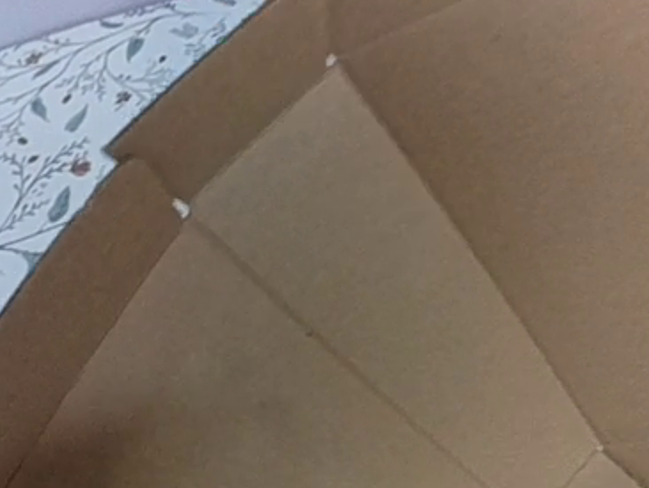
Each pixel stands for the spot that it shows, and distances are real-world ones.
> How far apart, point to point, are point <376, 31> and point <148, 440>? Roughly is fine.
roughly 5 inches
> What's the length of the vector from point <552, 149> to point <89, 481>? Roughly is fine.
roughly 6 inches
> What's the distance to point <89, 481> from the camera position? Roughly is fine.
roughly 6 inches
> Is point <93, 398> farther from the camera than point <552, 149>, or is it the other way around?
point <552, 149>
